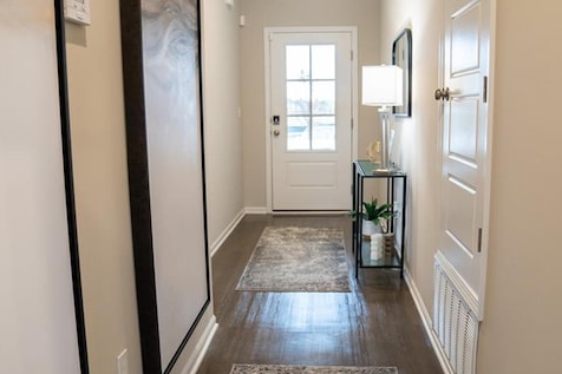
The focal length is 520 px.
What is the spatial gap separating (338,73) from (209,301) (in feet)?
12.1

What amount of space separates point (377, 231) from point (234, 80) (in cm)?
249

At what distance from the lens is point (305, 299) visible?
3304 millimetres

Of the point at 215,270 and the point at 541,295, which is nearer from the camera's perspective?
the point at 541,295

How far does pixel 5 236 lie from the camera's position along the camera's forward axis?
40.0 inches

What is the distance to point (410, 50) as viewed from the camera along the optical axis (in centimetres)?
344

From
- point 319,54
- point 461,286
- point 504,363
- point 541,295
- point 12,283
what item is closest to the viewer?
point 12,283

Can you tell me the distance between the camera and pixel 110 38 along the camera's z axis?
1560mm

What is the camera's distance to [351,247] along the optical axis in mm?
4504

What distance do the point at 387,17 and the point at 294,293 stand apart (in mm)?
2821

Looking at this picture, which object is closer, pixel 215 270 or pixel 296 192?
pixel 215 270

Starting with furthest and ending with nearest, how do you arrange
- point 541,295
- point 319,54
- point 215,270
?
point 319,54
point 215,270
point 541,295

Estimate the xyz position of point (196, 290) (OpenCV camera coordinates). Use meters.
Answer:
(-0.38, 0.47, 2.38)

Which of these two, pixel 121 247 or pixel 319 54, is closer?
pixel 121 247

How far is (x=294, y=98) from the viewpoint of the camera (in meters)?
5.85

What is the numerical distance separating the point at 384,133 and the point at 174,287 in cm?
221

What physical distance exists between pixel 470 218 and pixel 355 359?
1036 millimetres

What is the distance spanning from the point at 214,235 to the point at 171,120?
2.62 m

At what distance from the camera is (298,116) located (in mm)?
5882

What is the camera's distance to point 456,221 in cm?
204

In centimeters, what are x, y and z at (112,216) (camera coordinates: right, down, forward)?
(-50, 9, 158)

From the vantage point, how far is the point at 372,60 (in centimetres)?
568

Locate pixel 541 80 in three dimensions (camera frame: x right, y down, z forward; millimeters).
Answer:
(676, -276, 1326)
